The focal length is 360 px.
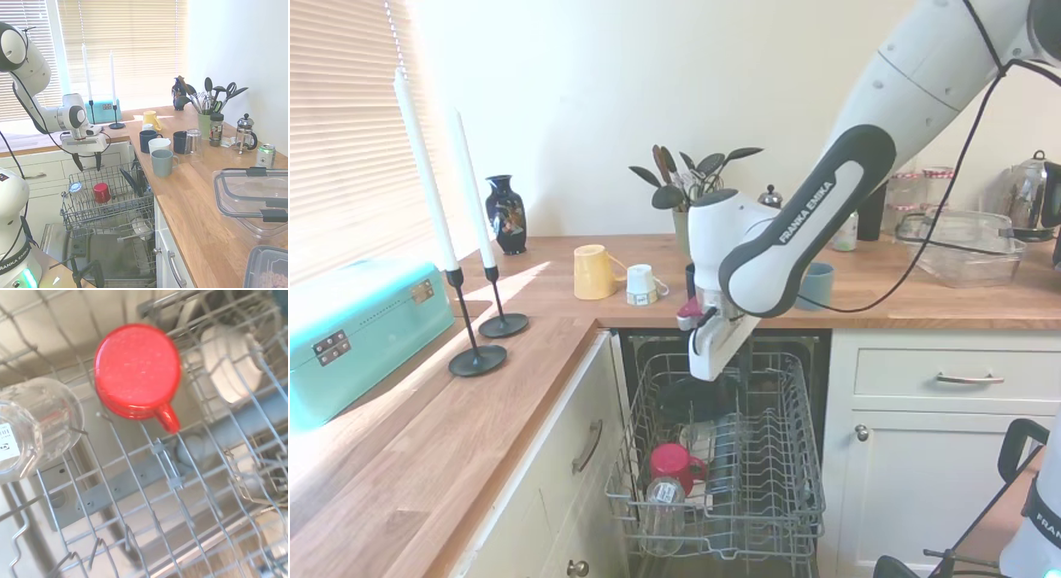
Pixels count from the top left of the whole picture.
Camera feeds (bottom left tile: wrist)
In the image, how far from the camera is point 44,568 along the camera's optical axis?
619mm

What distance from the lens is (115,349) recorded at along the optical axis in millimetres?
324

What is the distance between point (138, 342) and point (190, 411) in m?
0.395

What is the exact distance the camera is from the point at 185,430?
1.361 ft

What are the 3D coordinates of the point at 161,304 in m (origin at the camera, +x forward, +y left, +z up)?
(0.463, -0.023, 0.166)

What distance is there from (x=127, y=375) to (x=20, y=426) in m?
0.103

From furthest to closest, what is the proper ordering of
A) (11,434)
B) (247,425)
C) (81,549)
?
(81,549) → (247,425) → (11,434)

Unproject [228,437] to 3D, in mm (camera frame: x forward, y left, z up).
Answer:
(402, -96, -4)

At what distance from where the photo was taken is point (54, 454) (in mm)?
329

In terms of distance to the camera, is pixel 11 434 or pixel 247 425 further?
pixel 247 425

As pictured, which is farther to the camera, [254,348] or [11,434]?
[254,348]

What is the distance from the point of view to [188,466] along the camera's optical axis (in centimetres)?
40.7

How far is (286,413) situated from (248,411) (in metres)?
0.043

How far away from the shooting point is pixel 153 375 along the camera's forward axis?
32.5 cm

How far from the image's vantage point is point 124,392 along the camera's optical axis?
0.323 meters

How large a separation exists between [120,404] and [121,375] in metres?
0.026

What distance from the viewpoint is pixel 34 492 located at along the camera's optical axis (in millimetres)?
617
